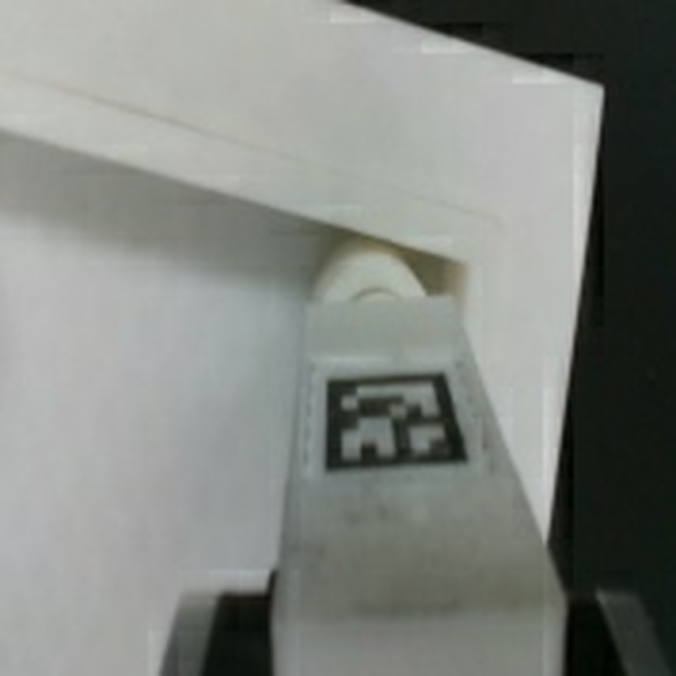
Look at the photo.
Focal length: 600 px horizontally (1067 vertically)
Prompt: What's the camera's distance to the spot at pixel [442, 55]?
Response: ~0.128 m

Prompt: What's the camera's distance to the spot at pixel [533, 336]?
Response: ~0.136 m

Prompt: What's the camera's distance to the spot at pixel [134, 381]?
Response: ~0.161 m

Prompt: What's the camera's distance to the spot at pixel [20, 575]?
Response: ~0.167 m

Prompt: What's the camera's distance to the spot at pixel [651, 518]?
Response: ~0.173 m

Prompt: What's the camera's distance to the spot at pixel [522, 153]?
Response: ~0.131 m

